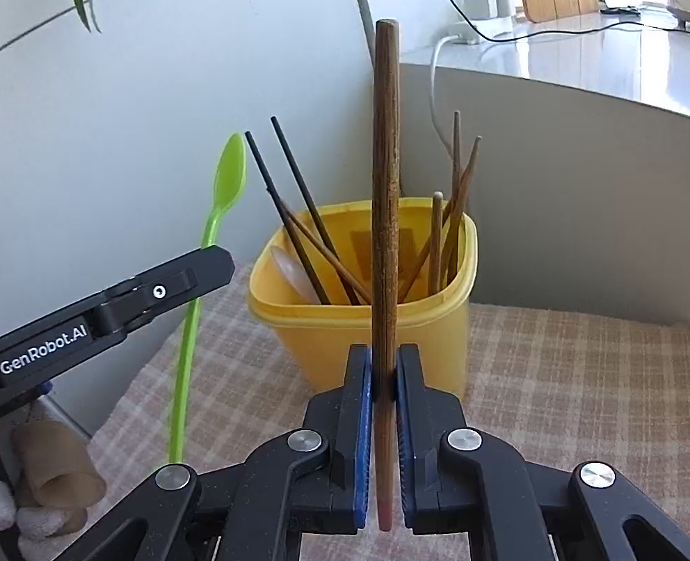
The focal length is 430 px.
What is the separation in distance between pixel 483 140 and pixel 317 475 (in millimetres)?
433

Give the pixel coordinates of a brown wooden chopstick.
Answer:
(385, 174)

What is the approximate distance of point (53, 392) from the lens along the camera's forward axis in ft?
1.593

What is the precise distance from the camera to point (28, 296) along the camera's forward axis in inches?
16.50

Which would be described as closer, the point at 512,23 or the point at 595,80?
the point at 595,80

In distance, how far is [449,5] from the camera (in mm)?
523

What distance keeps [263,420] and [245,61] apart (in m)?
0.386

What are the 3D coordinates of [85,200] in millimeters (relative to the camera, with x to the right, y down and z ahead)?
(-299, -83, 418)

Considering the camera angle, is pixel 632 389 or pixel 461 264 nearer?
pixel 461 264

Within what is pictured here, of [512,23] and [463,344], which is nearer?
[463,344]

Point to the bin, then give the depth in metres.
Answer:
(432, 343), 0.246 metres

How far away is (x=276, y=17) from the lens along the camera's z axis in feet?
1.417

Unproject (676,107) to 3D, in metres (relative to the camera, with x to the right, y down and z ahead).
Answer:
(0.254, -0.130, 0.236)

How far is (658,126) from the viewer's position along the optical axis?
0.251 m

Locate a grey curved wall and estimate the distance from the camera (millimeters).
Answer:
[670,202], 273 millimeters

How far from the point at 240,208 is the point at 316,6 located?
0.272 m

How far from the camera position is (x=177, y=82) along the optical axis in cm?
41.5

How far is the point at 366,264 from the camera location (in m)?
0.348

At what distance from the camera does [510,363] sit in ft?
1.104

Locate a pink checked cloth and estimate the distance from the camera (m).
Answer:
[636, 411], 0.261 m

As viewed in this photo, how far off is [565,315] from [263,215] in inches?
15.13
